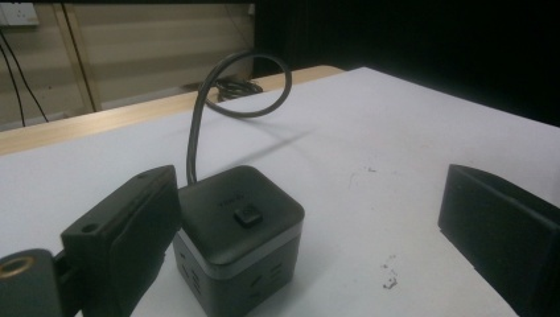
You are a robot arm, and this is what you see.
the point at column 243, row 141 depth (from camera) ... 32 cm.
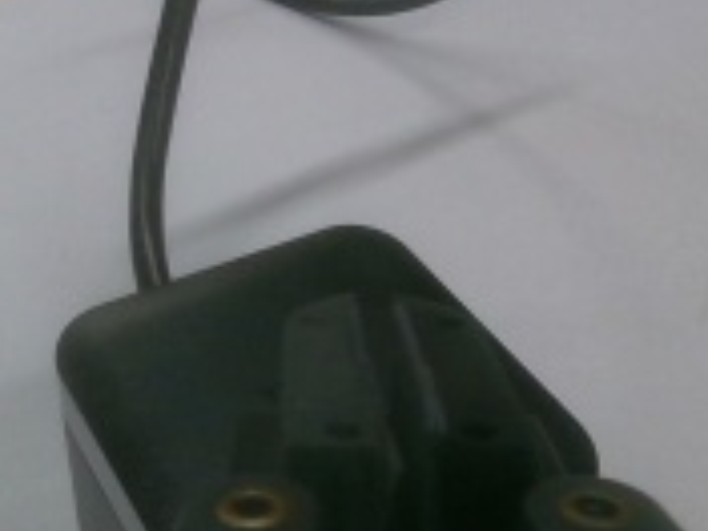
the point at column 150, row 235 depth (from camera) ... 18 cm.
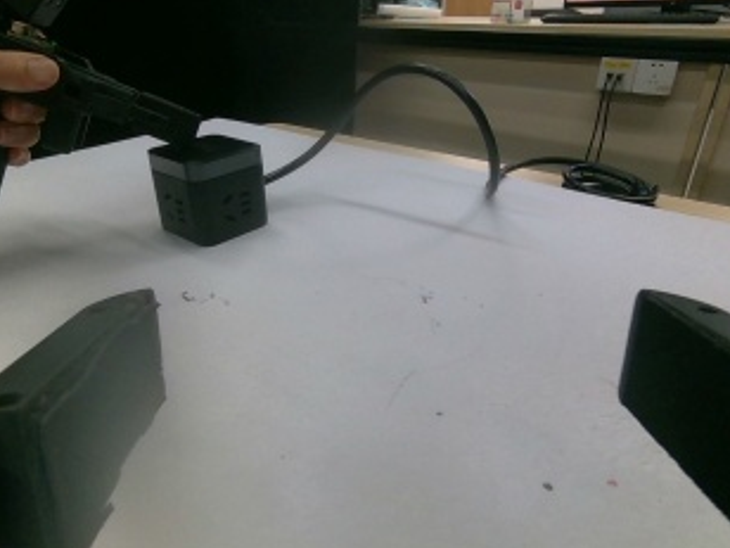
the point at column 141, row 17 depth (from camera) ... 94 cm.
